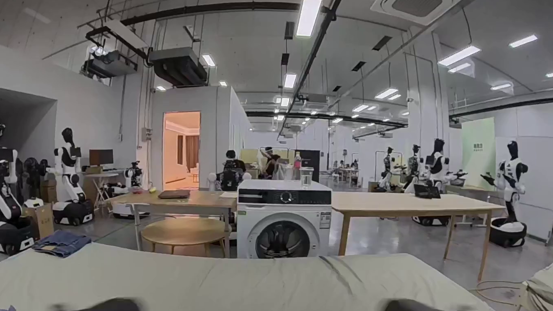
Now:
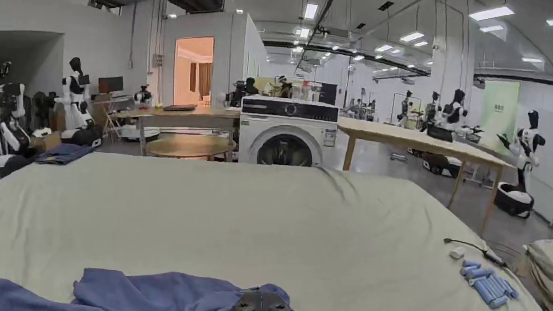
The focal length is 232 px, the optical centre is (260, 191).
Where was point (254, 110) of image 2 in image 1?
[250, 200]
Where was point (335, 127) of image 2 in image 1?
[330, 210]
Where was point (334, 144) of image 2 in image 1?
[329, 226]
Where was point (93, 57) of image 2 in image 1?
[84, 127]
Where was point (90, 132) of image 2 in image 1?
[81, 207]
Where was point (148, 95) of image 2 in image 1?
[139, 171]
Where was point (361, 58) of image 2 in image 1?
[340, 120]
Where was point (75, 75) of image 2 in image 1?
[67, 147]
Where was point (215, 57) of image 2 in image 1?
[202, 131]
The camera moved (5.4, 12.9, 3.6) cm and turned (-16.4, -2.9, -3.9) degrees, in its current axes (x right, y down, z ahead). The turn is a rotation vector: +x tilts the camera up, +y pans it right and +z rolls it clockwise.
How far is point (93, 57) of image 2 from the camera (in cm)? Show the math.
Match in image 1: (84, 127)
Lens distortion: too large to triangulate
Estimated depth ≈ 377.2 cm
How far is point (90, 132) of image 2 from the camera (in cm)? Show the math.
Match in image 1: (81, 207)
Lens distortion: too large to triangulate
Estimated depth ≈ 296.9 cm
